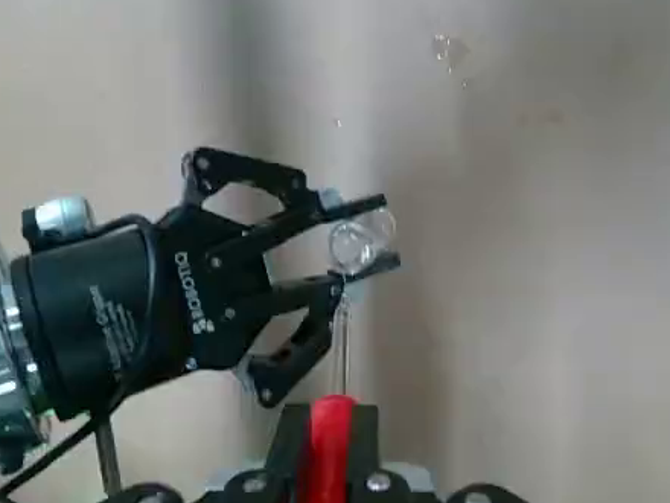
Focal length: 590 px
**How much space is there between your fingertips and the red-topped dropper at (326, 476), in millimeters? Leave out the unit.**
23

